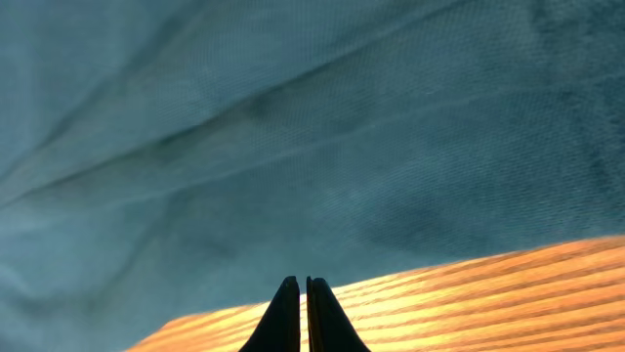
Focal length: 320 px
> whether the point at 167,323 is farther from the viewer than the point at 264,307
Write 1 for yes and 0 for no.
1
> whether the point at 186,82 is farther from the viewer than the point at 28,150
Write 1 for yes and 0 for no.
0
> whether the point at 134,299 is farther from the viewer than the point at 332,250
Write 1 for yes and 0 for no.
1
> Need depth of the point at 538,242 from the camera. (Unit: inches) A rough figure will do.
4
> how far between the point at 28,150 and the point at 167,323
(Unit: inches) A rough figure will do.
5
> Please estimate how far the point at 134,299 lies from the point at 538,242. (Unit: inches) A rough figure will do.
9
